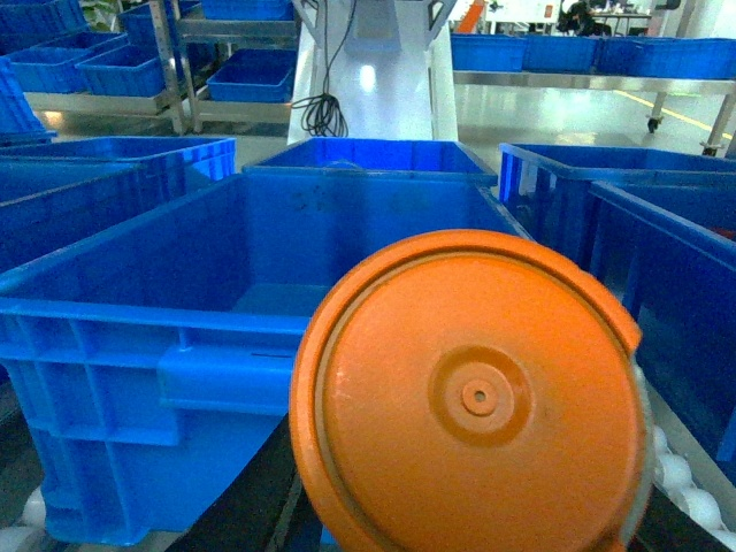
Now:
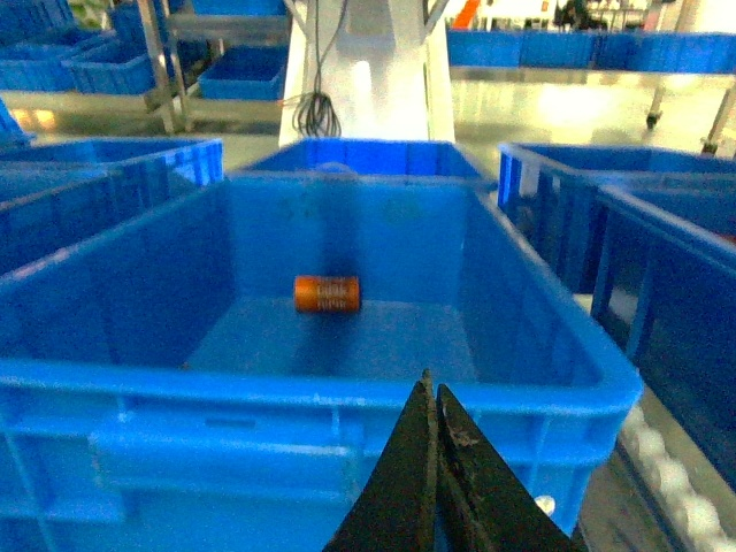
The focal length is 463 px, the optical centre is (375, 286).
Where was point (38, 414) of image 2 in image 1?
[112, 350]
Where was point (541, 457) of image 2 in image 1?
hidden
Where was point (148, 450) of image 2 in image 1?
[205, 376]
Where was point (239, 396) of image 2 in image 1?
[281, 330]
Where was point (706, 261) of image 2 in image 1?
[685, 245]
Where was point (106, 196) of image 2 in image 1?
[131, 187]
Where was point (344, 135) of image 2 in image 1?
[351, 135]
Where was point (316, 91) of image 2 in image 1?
[325, 94]
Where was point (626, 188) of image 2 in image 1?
[617, 183]
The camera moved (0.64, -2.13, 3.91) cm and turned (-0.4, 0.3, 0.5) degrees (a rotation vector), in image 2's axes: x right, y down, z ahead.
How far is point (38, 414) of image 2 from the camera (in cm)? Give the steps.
Match in image 1: (112, 350)
Lens distortion: small
Corrected for the turn = (112, 350) rotated by (0.4, -0.3, -0.5) degrees = (110, 349)
Shift in x = 110 - 38 = 72 px
Pixels from centre = 110 - 375 = -265 px
Depth = (focal length · move right - pixels from centre · move ahead) / shift = (463 · 0.64 - (-265) · 3.91) / 72 = (296.32 - (-1036.15)) / 72 = 1332.47 / 72 = 18.5 cm
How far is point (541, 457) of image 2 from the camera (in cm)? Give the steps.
Match in image 1: hidden, so can't triangulate
Estimated depth ≈ 18.1 cm
